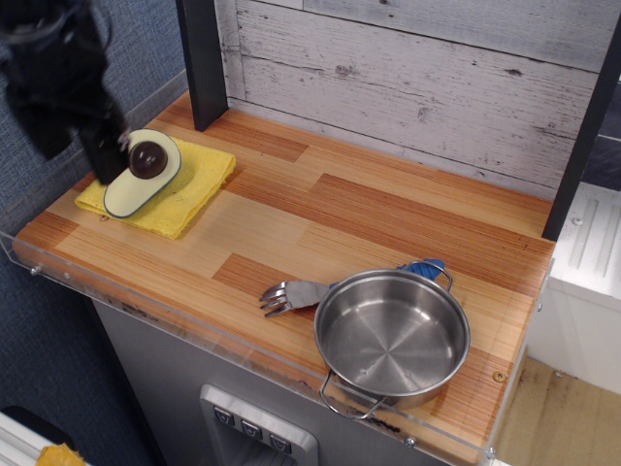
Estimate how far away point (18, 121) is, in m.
0.395
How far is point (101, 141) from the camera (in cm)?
36.4
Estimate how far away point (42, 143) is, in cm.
40.9
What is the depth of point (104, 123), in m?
0.361
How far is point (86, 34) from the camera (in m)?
0.354
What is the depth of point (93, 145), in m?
0.362
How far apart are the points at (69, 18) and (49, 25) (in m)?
0.016
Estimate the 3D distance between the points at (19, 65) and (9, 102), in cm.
4.5
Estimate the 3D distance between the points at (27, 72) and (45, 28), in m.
0.036
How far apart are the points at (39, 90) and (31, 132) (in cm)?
5.1
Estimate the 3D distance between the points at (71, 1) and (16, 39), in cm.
4.5
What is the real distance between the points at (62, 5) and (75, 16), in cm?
1.0
